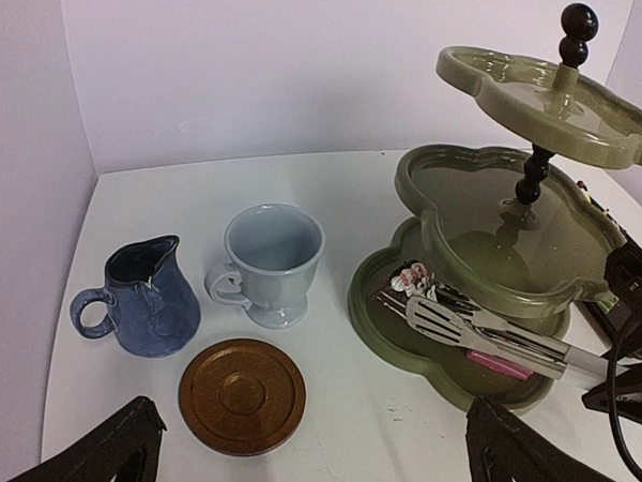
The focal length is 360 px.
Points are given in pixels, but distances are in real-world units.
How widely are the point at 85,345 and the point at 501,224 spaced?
416 mm

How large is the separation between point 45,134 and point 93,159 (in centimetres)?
18.8

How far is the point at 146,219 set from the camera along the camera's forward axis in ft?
1.470

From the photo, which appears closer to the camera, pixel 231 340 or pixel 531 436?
pixel 531 436

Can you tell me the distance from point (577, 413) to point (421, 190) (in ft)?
0.964

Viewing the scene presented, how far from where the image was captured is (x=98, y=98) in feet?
1.469

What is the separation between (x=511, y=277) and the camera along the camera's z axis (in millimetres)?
245

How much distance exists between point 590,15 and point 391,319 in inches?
12.81

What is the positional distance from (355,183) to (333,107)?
0.142m

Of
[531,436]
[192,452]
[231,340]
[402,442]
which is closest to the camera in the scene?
[531,436]

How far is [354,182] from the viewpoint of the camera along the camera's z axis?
0.549m

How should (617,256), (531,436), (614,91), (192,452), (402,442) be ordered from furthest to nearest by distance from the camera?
(614,91), (402,442), (192,452), (617,256), (531,436)

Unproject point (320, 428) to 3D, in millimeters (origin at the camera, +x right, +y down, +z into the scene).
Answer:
(0, 159, 281)

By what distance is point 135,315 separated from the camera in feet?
0.922

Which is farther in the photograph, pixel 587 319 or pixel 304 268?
pixel 587 319

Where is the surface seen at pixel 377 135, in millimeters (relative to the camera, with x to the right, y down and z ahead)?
(102, -191, 639)

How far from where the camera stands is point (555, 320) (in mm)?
374

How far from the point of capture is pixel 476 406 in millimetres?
92

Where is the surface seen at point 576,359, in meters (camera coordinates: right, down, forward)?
(0.202, 0.094, 0.230)

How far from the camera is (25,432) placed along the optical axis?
0.208 metres

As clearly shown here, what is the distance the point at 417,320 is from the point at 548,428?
0.187 m

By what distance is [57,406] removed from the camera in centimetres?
25.4

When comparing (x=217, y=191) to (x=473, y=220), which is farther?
(x=217, y=191)
